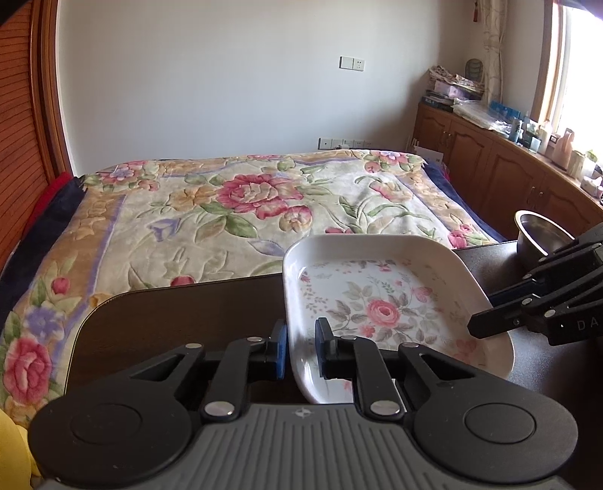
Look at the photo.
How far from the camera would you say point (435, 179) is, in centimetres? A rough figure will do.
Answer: 104
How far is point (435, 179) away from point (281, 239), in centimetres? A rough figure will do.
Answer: 76
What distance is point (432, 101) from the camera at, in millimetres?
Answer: 1596
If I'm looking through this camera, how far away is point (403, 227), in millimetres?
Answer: 740
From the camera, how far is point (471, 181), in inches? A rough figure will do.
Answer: 56
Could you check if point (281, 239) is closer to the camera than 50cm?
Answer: No
